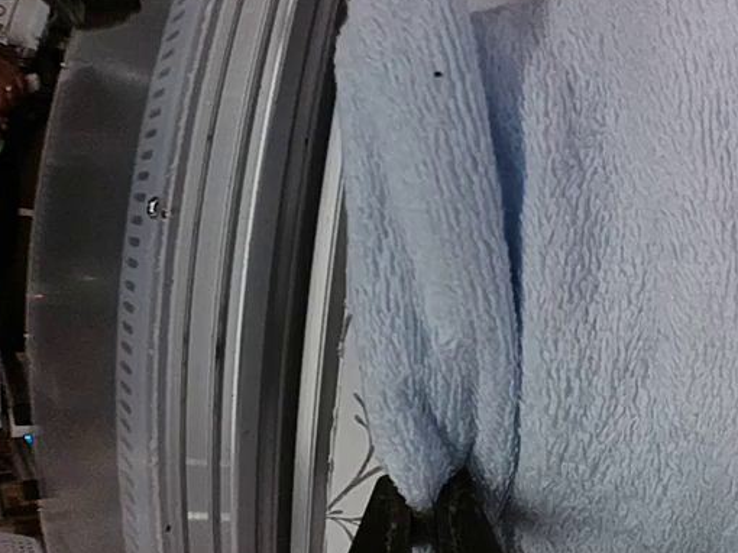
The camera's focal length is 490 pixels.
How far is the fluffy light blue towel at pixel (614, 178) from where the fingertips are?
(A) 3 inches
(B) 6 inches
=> (A)
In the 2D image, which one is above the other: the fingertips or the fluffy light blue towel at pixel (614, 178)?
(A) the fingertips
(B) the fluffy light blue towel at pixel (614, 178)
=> (B)
